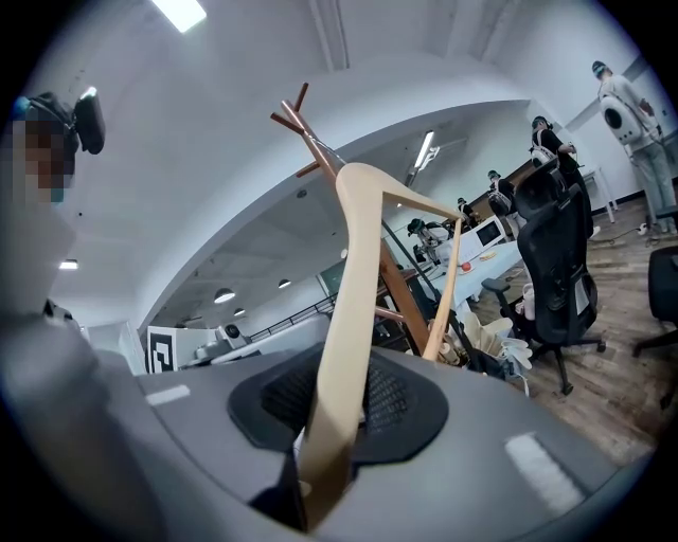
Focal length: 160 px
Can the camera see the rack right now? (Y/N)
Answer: Y.
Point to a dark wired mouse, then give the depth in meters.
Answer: Not found.
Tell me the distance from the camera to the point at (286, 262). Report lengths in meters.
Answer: 6.29 metres.
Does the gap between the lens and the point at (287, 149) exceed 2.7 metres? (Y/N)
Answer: N.
